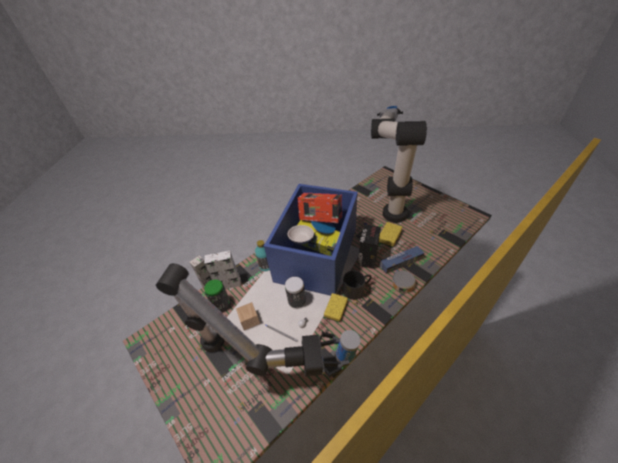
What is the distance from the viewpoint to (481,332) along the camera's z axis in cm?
194.9

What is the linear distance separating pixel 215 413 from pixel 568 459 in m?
1.680

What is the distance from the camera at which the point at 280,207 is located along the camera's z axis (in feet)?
9.600

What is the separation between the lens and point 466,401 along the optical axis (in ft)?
5.531

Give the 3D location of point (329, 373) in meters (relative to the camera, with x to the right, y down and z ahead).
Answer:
(0.057, 0.393, 0.875)

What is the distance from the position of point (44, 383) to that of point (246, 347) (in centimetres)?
185.1

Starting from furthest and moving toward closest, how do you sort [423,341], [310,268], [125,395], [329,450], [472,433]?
[125,395], [472,433], [310,268], [423,341], [329,450]

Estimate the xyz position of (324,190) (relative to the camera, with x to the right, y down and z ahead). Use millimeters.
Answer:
(64, -175, 1339)

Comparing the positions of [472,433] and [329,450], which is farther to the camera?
[472,433]

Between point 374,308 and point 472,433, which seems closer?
point 374,308

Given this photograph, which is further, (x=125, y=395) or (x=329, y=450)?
(x=125, y=395)

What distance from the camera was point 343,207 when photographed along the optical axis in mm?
1375

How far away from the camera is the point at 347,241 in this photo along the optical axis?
126.6 cm

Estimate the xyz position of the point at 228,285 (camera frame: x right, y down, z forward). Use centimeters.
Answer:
(-32.2, 21.7, 125.9)

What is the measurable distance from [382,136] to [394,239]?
46.8 centimetres

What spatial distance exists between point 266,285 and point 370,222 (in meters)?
0.572

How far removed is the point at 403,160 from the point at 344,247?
41.6 centimetres

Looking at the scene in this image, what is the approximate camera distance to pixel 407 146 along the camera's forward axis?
46.70 inches

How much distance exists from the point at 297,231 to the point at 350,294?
12.75 inches

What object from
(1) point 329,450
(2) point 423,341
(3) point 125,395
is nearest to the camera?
(1) point 329,450

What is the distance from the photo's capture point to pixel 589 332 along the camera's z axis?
6.263 ft

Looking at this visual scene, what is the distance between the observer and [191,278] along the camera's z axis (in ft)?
7.856

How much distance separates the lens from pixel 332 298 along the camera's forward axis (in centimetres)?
117.9
